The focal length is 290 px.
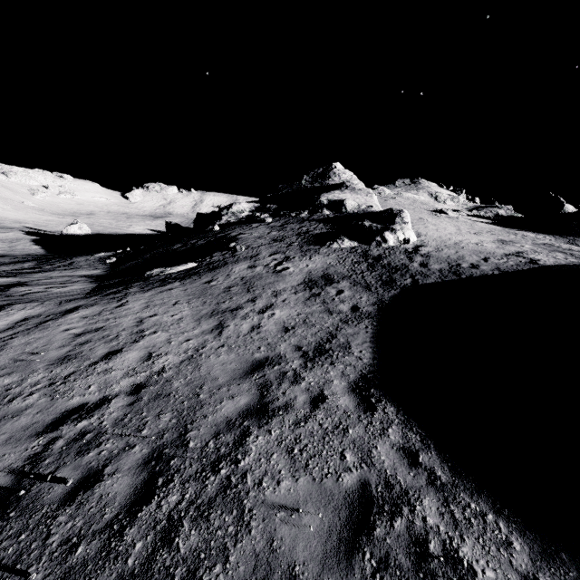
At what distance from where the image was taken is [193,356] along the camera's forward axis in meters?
7.95

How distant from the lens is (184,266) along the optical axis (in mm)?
17641

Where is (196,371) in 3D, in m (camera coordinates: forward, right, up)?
(7.27, -2.35, -2.03)

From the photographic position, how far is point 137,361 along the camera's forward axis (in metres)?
7.69

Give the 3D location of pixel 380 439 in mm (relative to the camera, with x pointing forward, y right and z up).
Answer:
(5137, 1597, -2641)

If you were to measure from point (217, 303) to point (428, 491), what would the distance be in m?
9.41

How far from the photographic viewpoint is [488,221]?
39.2 metres

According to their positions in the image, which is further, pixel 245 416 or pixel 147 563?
pixel 245 416

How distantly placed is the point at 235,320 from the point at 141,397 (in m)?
4.20

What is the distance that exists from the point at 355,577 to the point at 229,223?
112 ft

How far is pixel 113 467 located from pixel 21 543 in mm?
1217

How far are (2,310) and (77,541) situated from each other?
1096cm

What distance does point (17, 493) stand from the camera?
4.41 m

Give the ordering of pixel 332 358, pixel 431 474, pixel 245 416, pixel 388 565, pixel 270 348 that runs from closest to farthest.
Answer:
pixel 388 565 < pixel 431 474 < pixel 245 416 < pixel 332 358 < pixel 270 348

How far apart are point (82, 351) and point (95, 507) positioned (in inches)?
204

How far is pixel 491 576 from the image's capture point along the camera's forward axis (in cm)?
326

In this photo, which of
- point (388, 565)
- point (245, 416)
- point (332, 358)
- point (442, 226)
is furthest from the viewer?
point (442, 226)

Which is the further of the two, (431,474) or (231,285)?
(231,285)

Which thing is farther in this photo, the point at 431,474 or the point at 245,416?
the point at 245,416

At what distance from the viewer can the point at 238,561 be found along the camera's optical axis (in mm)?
3439

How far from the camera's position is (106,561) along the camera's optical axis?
3.52 metres

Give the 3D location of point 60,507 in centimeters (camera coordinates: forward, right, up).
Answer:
(417, -330, -312)

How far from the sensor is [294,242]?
2267cm
